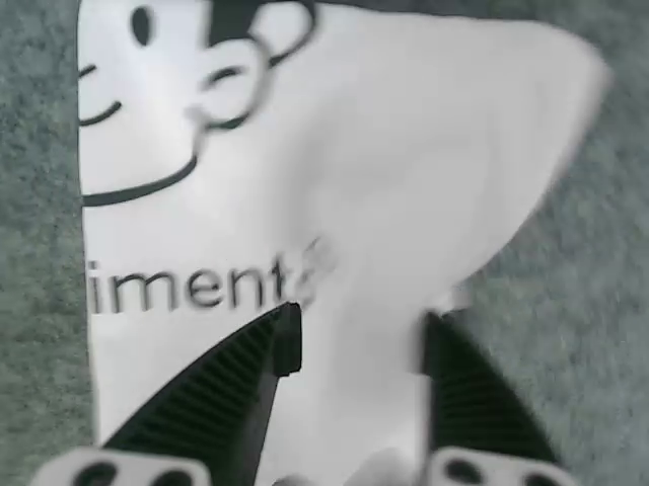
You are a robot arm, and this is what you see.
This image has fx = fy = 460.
[INFO] estimated depth of pixel (x=16, y=284) (cm): 17.1
[INFO] estimated depth of pixel (x=547, y=199) (cm): 17.6
[INFO] estimated depth of pixel (x=562, y=429) (cm): 20.3
[INFO] estimated depth of pixel (x=227, y=70) (cm): 15.7
[INFO] estimated depth of pixel (x=627, y=152) (cm): 17.4
[INFO] estimated depth of pixel (x=139, y=374) (cm): 17.4
[INFO] pixel (x=55, y=273) depth from viewpoint (cm): 17.1
[INFO] 3D dist pixel (x=547, y=199) to pixel (x=627, y=152) (cm): 3.4
